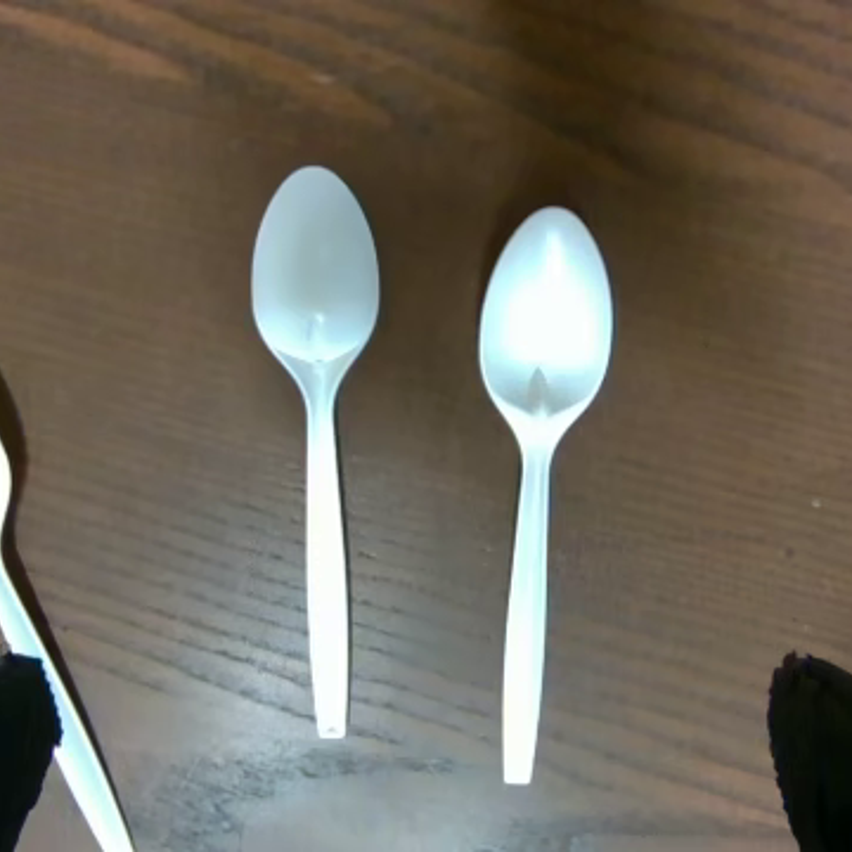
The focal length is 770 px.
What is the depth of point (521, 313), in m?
0.217
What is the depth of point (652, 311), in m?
0.230
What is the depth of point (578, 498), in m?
0.231
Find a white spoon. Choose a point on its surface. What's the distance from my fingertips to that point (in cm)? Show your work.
Where the fingertips would meet: pixel (392, 699), depth ≈ 9.5 cm
White spoon: pixel (313, 249), depth ≈ 22.3 cm
Ahead = object depth - fingertip depth = 22.3 - 9.5 = 12.8 cm
Right of the fingertips ≈ -2.4 cm
Down from the fingertips ≈ -8.5 cm
Distance = √(ahead² + right² + down²) = √(12.8² + (-2.4)² + (-8.5)²) = 15.6 cm
